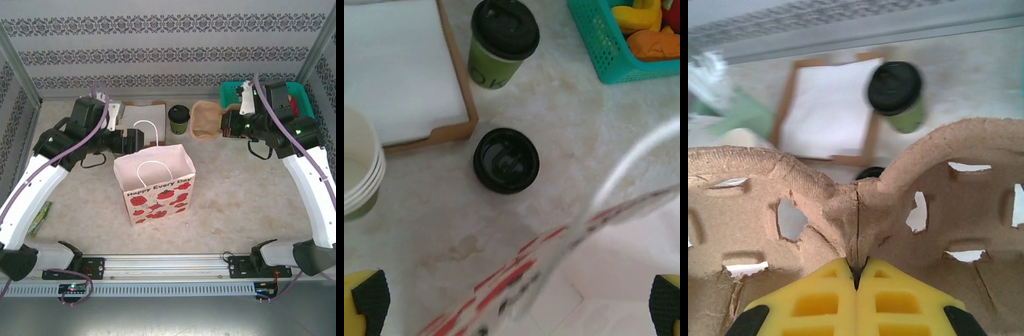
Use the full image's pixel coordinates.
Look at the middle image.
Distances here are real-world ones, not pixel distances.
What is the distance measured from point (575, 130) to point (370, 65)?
31.4 cm

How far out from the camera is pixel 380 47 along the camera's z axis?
1.351 feet

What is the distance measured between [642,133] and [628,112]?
46 millimetres

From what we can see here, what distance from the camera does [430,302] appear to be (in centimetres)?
36.1

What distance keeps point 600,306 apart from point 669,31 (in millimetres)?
551

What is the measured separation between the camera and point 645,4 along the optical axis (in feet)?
1.97

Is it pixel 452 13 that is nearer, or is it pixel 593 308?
pixel 593 308

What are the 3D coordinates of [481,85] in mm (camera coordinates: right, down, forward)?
(-44, -122, 458)

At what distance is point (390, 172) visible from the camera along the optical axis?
395mm

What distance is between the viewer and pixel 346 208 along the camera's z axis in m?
0.26

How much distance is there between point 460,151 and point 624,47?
0.28 meters

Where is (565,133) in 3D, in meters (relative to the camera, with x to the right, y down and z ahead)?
(0.087, -0.057, 0.502)

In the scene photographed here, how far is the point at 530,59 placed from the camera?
52.8 centimetres

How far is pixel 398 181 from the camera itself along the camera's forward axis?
395 millimetres

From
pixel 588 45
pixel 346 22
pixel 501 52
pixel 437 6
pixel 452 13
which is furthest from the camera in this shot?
pixel 588 45

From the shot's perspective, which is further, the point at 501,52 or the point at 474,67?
the point at 474,67

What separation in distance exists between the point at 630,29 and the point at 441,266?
0.50 m

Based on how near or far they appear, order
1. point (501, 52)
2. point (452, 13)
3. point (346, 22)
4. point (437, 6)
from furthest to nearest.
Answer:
1. point (452, 13)
2. point (437, 6)
3. point (346, 22)
4. point (501, 52)

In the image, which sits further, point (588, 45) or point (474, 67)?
point (588, 45)

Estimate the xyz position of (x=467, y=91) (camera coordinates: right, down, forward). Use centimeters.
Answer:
(-5.9, -10.1, 41.7)

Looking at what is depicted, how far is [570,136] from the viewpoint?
503mm

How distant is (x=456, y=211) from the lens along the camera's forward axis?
406mm

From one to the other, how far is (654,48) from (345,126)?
1.581 feet
